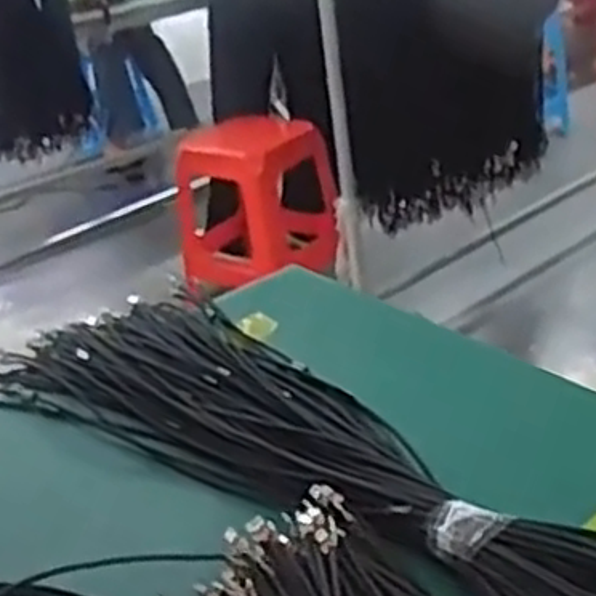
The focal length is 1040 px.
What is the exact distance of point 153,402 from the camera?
2.933 ft

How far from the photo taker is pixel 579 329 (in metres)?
2.719

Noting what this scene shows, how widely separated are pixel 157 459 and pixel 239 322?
0.681 ft

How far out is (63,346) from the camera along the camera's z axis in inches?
41.19

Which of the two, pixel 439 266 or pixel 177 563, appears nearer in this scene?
pixel 177 563

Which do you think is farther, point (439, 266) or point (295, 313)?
point (439, 266)

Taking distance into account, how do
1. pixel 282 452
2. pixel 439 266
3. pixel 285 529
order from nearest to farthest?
pixel 285 529 < pixel 282 452 < pixel 439 266

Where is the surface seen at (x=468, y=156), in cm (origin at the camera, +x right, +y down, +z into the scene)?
(41.8, -34.5, 254.9)

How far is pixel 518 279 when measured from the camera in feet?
8.871

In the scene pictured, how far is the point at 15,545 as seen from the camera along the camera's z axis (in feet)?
2.843

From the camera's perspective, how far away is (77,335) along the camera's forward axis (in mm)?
1048

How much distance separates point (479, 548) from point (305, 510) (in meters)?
0.131

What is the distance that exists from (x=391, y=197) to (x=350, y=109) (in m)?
0.236

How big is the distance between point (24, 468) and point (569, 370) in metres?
2.061

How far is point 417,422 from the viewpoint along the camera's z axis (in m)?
0.835

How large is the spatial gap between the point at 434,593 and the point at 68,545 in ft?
1.117

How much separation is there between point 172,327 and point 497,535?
0.461m

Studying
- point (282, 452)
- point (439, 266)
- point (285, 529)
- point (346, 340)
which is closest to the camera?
point (285, 529)

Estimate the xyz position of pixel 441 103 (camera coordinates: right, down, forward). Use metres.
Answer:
(0.341, -0.457, 2.484)

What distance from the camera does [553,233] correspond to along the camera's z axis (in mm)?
2737

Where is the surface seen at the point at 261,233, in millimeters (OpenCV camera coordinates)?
(-89, -163, 2713)

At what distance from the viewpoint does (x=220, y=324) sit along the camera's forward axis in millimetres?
1007
